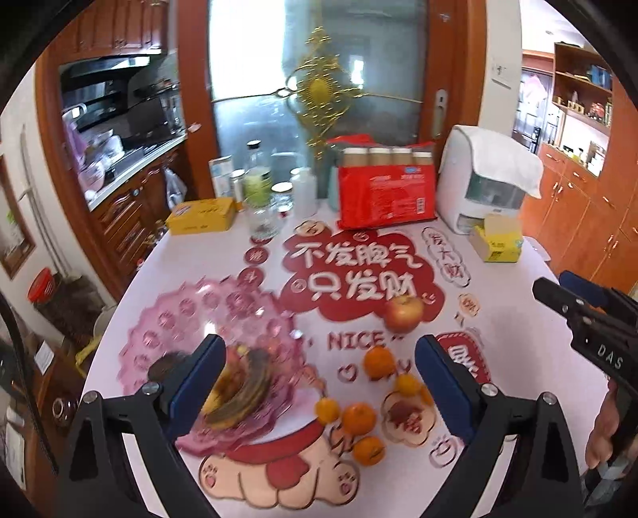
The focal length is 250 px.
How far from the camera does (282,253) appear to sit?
0.536 metres

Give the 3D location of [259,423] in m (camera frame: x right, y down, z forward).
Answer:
(-0.064, 0.169, 0.226)

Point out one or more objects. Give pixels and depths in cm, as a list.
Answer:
- flat yellow box (201, 215): 57.2 cm
- pink bowl (191, 319): 36.5 cm
- red soft pack (385, 195): 55.3 cm
- towel-draped white appliance (487, 187): 49.5 cm
- table (518, 319): 39.0 cm

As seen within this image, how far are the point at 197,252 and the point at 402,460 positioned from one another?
58.4 cm

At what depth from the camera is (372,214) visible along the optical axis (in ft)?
1.861

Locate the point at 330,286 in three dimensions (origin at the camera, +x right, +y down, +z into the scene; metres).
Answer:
(0.024, 0.030, 0.465)

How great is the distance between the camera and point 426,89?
50.1 cm

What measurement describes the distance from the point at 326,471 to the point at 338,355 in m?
0.179

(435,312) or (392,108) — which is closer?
(435,312)

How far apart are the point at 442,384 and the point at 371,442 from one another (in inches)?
8.74

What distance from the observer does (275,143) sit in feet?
2.120

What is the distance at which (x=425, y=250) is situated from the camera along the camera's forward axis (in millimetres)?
551

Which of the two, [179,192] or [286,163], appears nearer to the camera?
[286,163]

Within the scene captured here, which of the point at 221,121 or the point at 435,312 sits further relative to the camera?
the point at 221,121

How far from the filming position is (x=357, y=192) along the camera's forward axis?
21.23 inches

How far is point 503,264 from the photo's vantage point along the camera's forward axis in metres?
0.517

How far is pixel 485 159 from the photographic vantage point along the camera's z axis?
43.0 centimetres

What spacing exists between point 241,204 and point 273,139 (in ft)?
0.703
